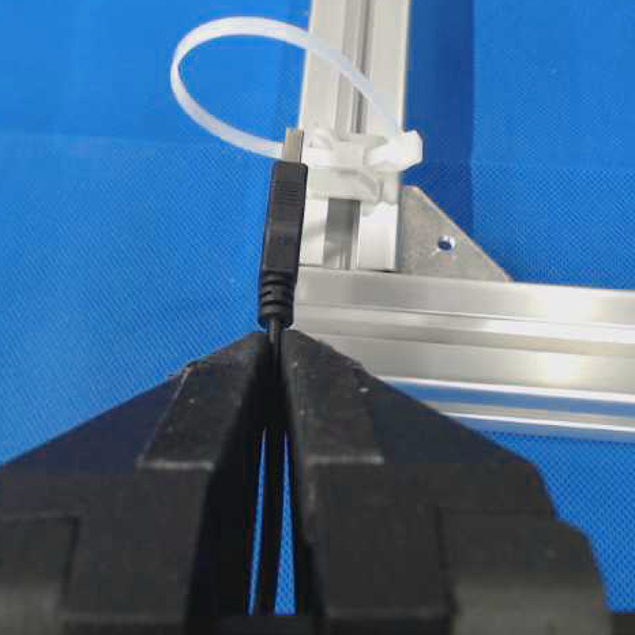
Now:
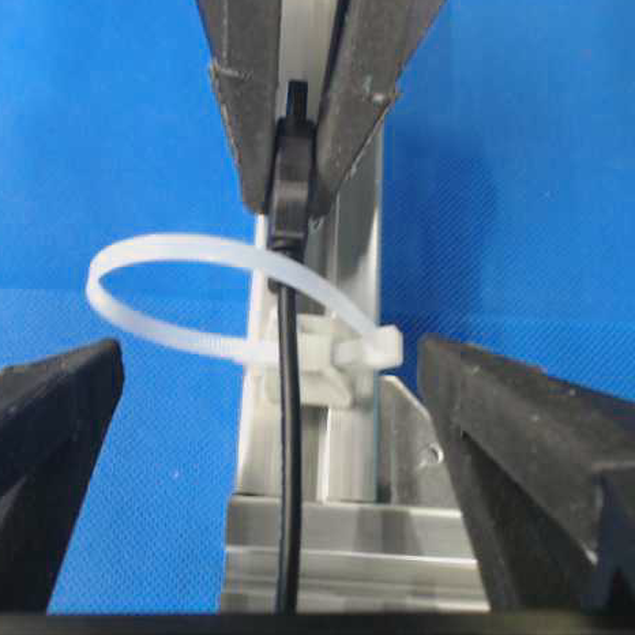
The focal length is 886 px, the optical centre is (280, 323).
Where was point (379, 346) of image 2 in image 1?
[403, 145]
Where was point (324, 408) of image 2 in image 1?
[357, 201]
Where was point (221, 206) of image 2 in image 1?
[275, 78]
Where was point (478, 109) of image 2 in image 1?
[497, 5]
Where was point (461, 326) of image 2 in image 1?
[474, 168]
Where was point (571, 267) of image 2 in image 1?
[573, 127]
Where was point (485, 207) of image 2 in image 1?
[500, 80]
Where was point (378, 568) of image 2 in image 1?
[398, 322]
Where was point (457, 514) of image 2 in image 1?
[463, 283]
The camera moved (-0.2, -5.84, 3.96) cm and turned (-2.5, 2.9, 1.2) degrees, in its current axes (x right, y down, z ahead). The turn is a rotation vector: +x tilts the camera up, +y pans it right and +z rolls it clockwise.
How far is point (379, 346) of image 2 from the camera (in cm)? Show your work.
Same point in image 1: (403, 145)
Lens distortion: small
With the camera's turn undone = (403, 145) rotated by (2.5, -2.9, -1.2) degrees = (354, 103)
Parallax in y = 103 − 346 = -243 px
Pixels from centre = 103 − 323 = -220 px
Depth = (focal length × move down − pixels from centre × move ahead) / parallax = (886 × (-5.84) − (-220) × 3.96) / (-243) = (-5174.24 − (-871.2)) / (-243) = -4303.04 / (-243) = 17.7 cm
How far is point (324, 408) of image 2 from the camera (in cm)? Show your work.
Same point in image 1: (357, 201)
Lens distortion: small
With the camera's turn undone = (357, 201) rotated by (2.5, -2.9, -1.2) degrees = (309, 161)
Parallax in y = 161 − 408 = -247 px
Pixels from centre = 161 − 323 = -162 px
Depth = (focal length × move down − pixels from centre × move ahead) / parallax = (886 × (-5.84) − (-162) × 3.96) / (-247) = (-5174.24 − (-641.52)) / (-247) = -4532.72 / (-247) = 18.4 cm
